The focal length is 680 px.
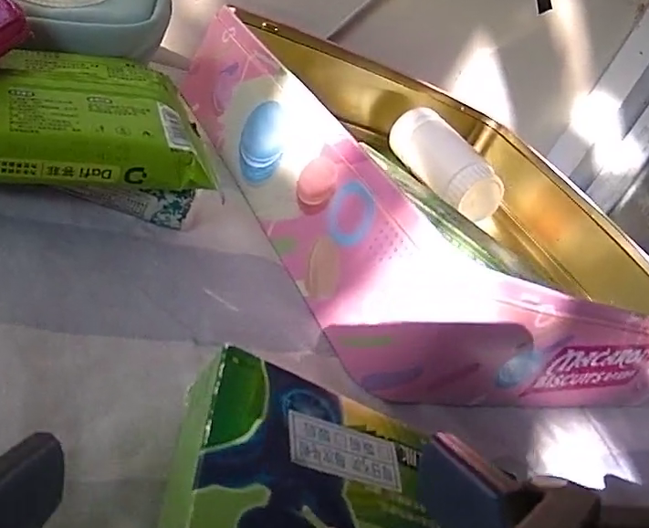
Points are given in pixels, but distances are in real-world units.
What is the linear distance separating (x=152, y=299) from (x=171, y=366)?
3.6cm

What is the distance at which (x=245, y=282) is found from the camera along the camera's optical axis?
0.987 ft

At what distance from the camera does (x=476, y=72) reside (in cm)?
66.3

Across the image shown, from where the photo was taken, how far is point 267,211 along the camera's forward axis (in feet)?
1.157

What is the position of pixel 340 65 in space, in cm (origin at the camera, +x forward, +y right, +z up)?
(53.4, 1.5, 16.0)

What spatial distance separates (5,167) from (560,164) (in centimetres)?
69.6

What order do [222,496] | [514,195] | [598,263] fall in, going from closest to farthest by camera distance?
[222,496]
[598,263]
[514,195]

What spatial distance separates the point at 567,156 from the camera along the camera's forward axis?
2.598ft

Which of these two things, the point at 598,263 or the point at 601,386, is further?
the point at 598,263

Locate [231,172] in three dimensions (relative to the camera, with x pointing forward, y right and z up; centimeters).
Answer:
(39.3, -5.4, 5.4)

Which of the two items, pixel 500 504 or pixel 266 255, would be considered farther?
pixel 266 255

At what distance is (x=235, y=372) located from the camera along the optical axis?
20.4 centimetres

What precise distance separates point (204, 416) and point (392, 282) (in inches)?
4.46

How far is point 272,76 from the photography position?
1.205ft

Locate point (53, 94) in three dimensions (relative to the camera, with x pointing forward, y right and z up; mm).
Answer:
(263, -112, 72)

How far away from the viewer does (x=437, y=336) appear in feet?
0.888

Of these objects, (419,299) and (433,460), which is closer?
(433,460)

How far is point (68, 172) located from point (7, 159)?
25 millimetres

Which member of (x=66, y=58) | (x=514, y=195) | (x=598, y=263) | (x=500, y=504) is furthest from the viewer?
(x=514, y=195)

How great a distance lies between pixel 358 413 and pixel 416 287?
6.6 cm

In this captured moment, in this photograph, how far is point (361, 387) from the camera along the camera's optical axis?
0.284 m

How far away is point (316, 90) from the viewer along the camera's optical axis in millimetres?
543

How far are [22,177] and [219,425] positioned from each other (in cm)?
13.6
